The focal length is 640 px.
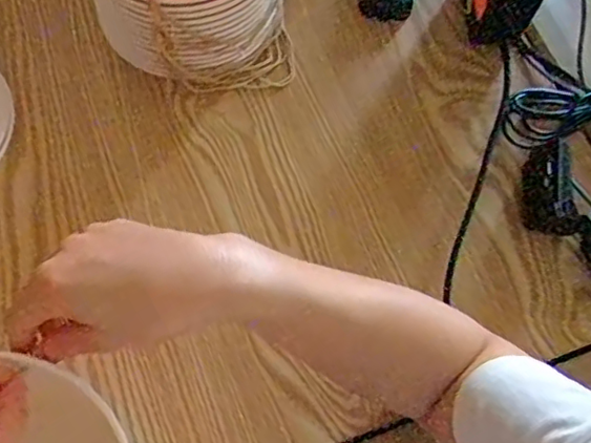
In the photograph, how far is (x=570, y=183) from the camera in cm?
53.5

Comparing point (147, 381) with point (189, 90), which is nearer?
point (147, 381)

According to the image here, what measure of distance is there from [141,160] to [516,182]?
0.318 metres

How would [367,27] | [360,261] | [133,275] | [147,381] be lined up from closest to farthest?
[133,275]
[147,381]
[360,261]
[367,27]

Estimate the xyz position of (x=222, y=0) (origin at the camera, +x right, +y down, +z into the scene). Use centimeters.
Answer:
(-5.6, -16.9, 48.4)

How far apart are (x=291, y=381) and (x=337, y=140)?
0.212 meters

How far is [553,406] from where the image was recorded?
0.341 m

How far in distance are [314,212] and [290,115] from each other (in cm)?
9.4

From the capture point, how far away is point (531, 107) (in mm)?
559

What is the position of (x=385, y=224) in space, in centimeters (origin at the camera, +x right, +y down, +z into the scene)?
(7.4, 0.2, 52.7)

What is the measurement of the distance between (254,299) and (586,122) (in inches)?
15.22

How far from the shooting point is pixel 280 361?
480 mm

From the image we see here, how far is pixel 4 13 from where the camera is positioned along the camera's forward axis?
57.7 centimetres

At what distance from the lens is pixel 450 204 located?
1.745ft

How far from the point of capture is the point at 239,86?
0.565 metres

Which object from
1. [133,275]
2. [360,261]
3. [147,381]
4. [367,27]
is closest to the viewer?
[133,275]

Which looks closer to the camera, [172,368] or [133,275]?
[133,275]

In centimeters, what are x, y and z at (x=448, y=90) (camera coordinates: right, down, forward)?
(13.7, -11.7, 57.5)

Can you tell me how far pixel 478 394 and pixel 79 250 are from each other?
0.778 feet

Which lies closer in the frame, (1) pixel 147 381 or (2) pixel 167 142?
(1) pixel 147 381

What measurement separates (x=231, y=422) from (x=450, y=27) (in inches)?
15.87

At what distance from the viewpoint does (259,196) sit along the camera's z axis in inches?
20.90

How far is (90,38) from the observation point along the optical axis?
0.575 m
